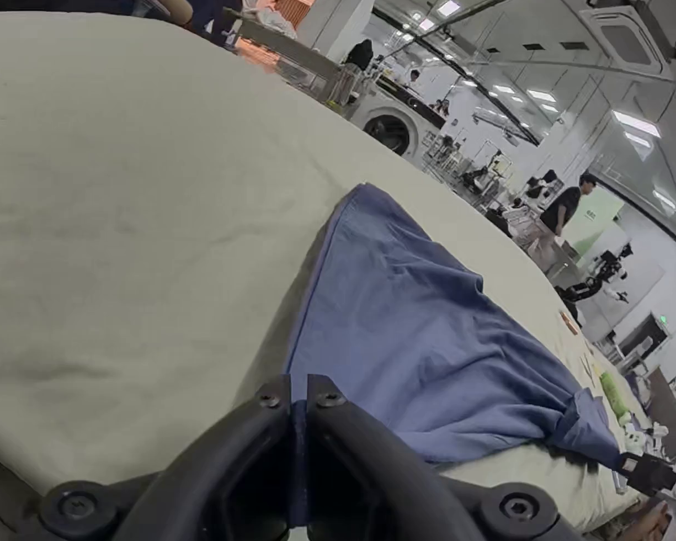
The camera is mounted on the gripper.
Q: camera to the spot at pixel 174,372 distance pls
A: approximately 141 millimeters
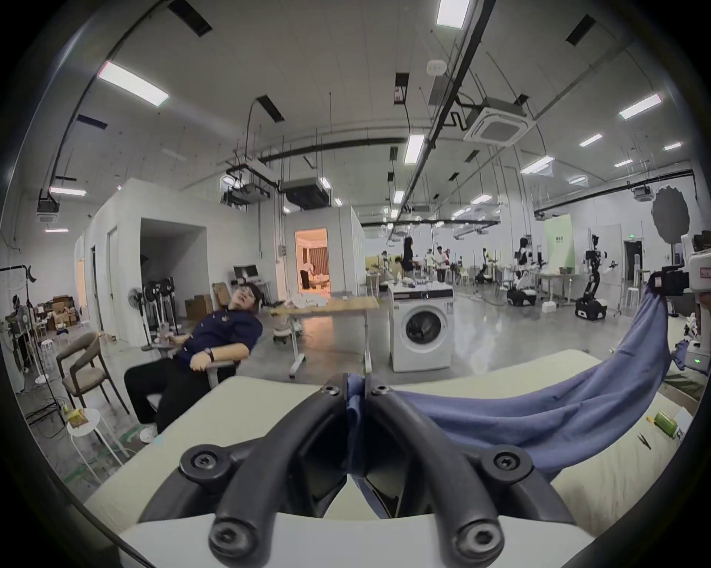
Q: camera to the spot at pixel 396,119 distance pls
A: approximately 4566 millimeters
